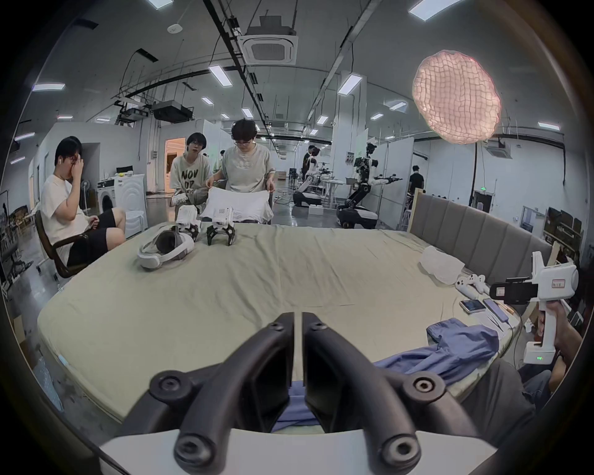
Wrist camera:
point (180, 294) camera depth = 43.1 centimeters.
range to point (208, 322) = 36.1 centimeters.
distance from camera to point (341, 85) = 340.5 centimeters.
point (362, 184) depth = 276.0 centimeters.
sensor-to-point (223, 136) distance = 633.4 centimeters.
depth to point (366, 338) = 36.1 centimeters.
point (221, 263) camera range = 63.2 centimeters.
